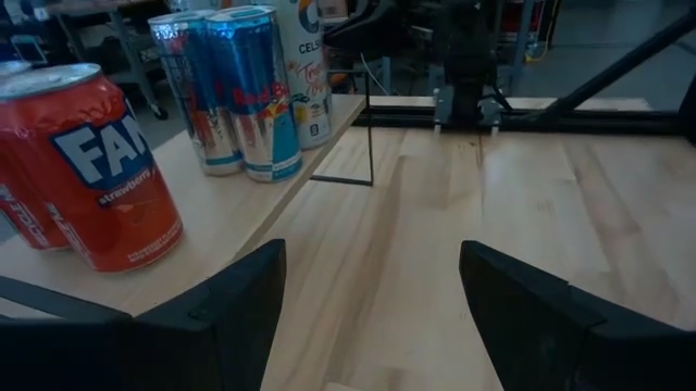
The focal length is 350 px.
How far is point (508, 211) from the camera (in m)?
0.484
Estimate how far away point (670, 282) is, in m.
0.364
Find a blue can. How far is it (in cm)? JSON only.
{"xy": [243, 26], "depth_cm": 23.7}
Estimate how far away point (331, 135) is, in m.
0.383
